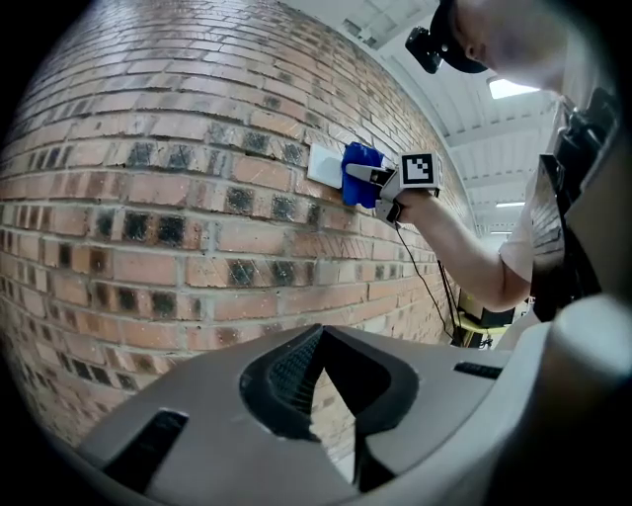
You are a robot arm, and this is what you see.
**Which one's further back, pixel (242, 208) or pixel (395, 145)?**
pixel (395, 145)

**How much distance separates the camera from pixel (397, 289)? Spell it out.**
twenty inches

**Find which of pixel (392, 196) and pixel (188, 284) lies farther from the camera.**
pixel (392, 196)

**From where this photo was taken, how far away is pixel (335, 299)? Spell it out.**
fourteen inches

**Measure the straight-line distance from pixel (242, 208) to pixel (335, 299). Spell it out.**
eleven inches

**Report the depth value at pixel (188, 165). Spell it out.**
seven inches

**Estimate the real-world distance between pixel (392, 196) and pixel (188, 284). Spell it out.**
fifteen inches

